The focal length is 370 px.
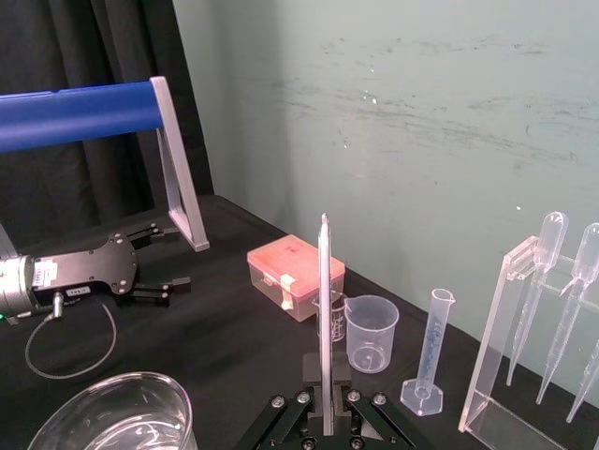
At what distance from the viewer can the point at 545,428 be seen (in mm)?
334

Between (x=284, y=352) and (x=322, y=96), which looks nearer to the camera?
(x=284, y=352)

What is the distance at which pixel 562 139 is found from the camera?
52.2 centimetres

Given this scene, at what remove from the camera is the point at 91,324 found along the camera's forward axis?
19.26 inches

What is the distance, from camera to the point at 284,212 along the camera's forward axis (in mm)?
1194

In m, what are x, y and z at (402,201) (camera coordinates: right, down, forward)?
(0.213, -0.064, 0.789)

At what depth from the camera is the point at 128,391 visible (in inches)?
10.36

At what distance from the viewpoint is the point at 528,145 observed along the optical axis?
559 mm

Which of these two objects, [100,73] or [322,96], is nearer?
[322,96]

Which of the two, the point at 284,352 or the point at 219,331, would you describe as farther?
the point at 219,331

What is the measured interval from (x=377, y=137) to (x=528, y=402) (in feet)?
1.856

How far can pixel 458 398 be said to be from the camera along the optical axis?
0.368 metres

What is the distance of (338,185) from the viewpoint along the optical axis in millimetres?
938

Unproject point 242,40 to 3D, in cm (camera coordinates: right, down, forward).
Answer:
(-17.1, -53.8, 103.8)

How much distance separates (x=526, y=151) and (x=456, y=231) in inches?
7.80

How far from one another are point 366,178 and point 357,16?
33.1 centimetres

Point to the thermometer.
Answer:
(324, 308)

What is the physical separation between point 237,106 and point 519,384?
107.6 cm
